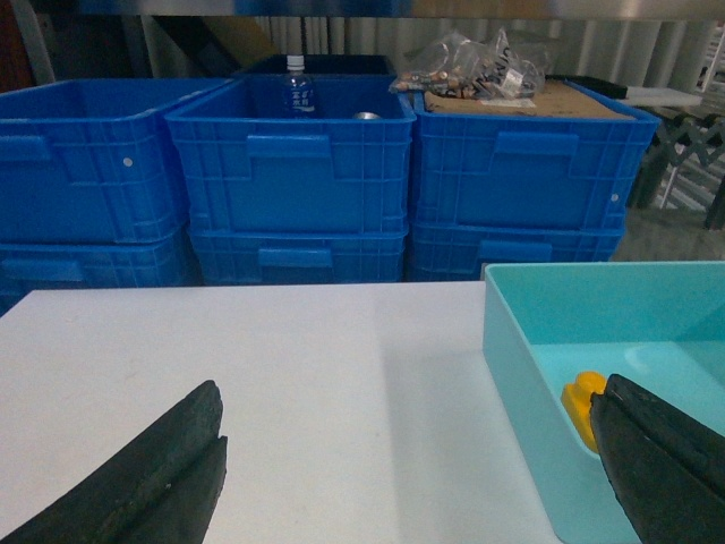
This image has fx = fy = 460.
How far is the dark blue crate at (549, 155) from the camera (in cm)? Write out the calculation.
Real span ~ 30.5 cm
Edges: (414, 152), (641, 158)
Span in pixels = sqrt((641 - 414)**2 + (158 - 152)**2) = 227 px
Depth = focal length * real span / span in pixels = 460 * 30.5 / 227 = 61.8 cm
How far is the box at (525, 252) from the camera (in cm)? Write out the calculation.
Real span ~ 30.0 cm
Edges: (409, 252), (613, 252)
Span in pixels = 613 - 409 = 204 px
Depth = focal length * real span / span in pixels = 460 * 30.0 / 204 = 67.6 cm
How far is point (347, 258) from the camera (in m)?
0.653
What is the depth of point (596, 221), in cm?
65.8
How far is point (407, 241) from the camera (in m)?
0.714
